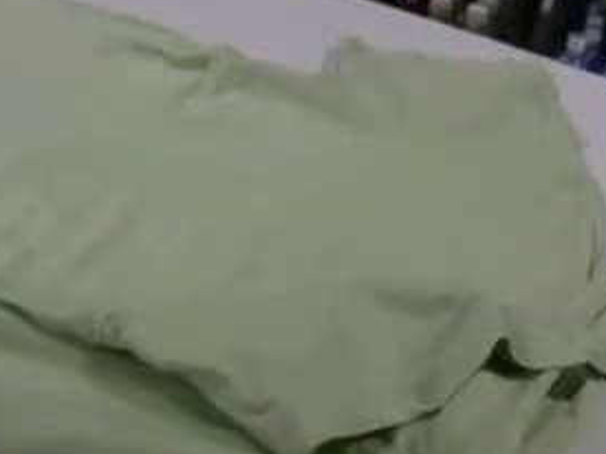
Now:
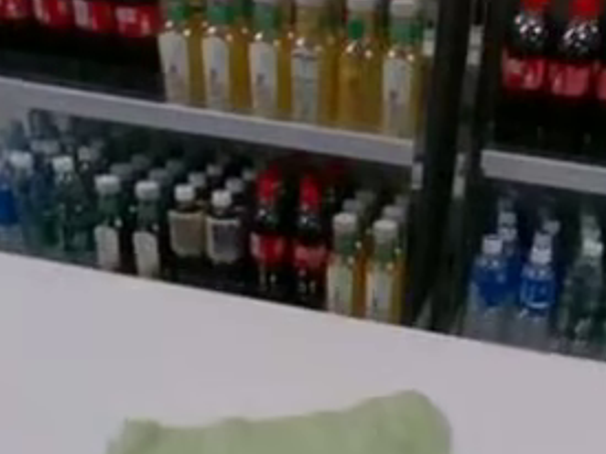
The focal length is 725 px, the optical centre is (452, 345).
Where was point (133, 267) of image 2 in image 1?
hidden
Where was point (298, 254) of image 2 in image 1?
hidden
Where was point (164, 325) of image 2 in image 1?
[313, 4]
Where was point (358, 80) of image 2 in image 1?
out of view
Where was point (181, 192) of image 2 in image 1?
out of view
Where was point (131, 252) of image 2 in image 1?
hidden
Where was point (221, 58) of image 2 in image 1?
out of view
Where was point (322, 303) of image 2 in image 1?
hidden
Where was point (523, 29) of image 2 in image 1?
out of view
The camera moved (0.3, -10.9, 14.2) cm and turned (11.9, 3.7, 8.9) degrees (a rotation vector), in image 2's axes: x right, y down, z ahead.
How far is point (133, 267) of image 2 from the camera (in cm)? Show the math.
Same point in image 1: hidden, so can't triangulate
Depth by eye ≈ 133.6 cm
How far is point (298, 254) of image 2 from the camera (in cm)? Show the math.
Same point in image 1: hidden, so can't triangulate
Depth by eye ≈ 126.1 cm
